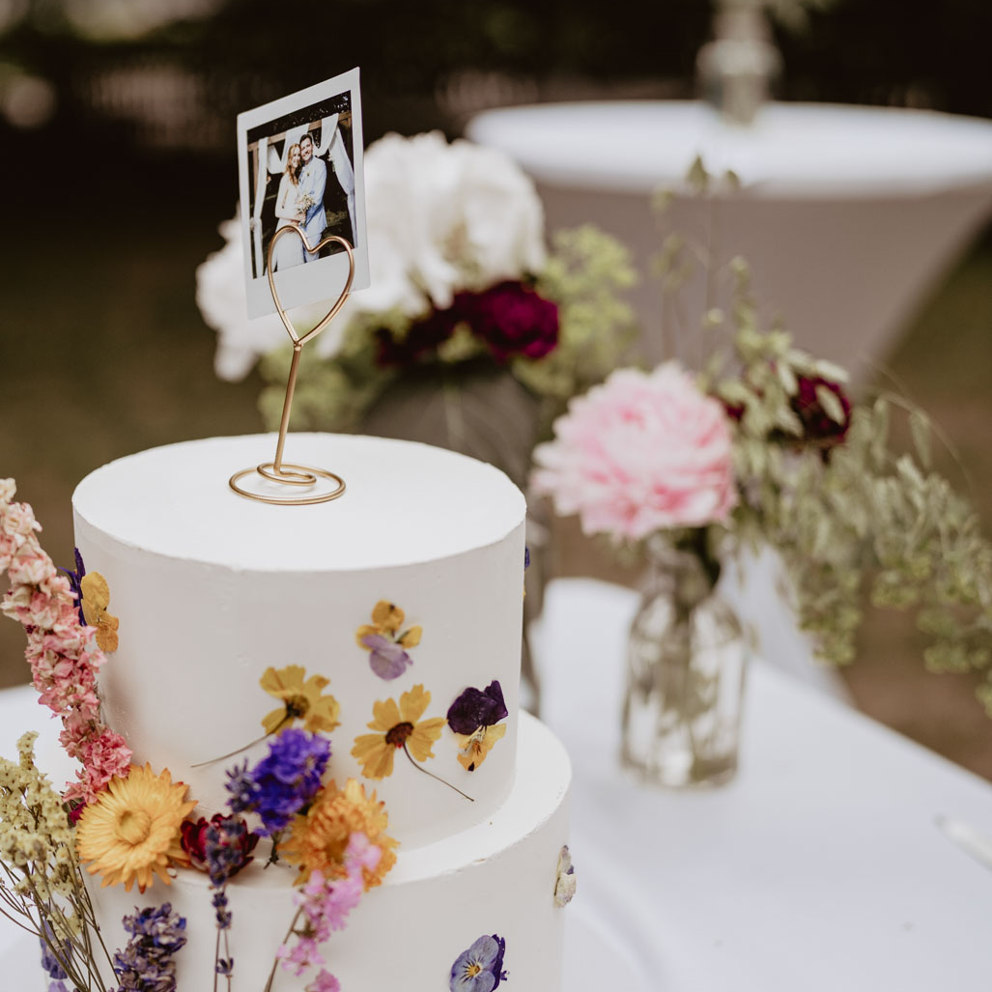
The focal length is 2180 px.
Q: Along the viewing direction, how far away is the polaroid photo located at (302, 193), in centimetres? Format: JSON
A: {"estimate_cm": 81.1}
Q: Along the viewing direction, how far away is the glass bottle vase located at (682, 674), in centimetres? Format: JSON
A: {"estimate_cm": 110.0}
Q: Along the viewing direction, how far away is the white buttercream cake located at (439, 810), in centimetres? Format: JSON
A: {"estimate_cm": 79.9}
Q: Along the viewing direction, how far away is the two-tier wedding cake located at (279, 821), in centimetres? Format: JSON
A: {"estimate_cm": 73.8}
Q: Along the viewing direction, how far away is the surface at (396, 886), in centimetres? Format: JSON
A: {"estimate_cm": 77.3}
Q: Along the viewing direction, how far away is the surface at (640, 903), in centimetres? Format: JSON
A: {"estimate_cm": 98.4}
